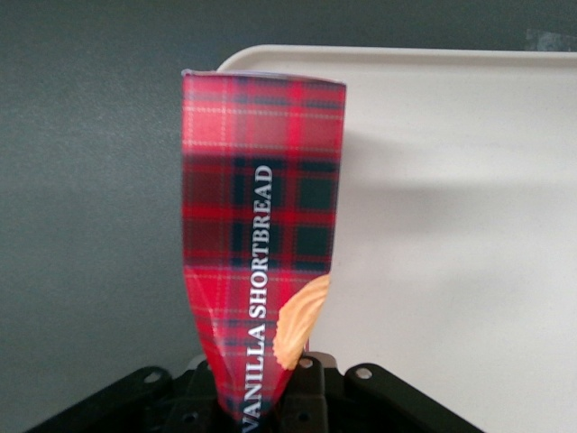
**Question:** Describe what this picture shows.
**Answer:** A black gripper holds a red tartan vanilla shortbread package over a dark grey surface, with a white tray-like object to the right.

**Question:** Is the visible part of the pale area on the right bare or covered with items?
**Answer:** Bare, apart from shadows

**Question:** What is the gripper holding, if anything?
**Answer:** The gripper is holding a red tartan package of vanilla shortbread.

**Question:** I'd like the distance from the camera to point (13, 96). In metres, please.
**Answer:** around 0.189 m

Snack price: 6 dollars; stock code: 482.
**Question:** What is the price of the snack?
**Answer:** The snack costs 6 dollars.

